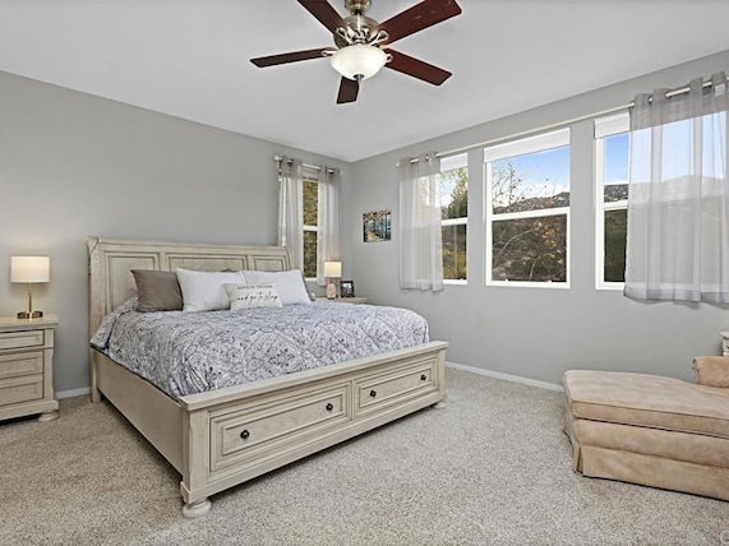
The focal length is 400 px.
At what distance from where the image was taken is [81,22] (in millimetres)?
2563

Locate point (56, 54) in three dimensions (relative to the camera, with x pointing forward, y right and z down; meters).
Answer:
(2.95, -2.21, -1.57)

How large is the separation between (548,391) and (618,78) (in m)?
2.72

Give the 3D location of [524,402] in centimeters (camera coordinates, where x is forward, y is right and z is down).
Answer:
(329, 133, 108)

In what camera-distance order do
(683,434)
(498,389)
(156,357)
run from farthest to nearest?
(498,389), (156,357), (683,434)

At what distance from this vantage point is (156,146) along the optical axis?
3.98 meters

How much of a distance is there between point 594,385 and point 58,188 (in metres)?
4.35

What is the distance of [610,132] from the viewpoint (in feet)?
10.8

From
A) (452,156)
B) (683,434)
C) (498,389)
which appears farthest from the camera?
(452,156)

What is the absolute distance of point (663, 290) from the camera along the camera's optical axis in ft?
9.62

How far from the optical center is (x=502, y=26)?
2.49 m

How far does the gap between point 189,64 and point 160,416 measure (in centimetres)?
251

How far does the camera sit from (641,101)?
3035 mm

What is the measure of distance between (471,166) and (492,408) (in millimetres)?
2533

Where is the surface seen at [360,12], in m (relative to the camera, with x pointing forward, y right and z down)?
(2.07, -0.02, -1.35)

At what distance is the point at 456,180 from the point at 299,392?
3.20 m

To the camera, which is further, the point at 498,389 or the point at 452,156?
the point at 452,156

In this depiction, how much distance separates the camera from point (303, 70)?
3126mm

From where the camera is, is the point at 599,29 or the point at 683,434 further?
the point at 599,29

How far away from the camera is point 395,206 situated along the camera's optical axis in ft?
16.7

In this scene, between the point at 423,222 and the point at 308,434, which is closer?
the point at 308,434

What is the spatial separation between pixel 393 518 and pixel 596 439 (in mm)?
1156

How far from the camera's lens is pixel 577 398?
2.15 metres
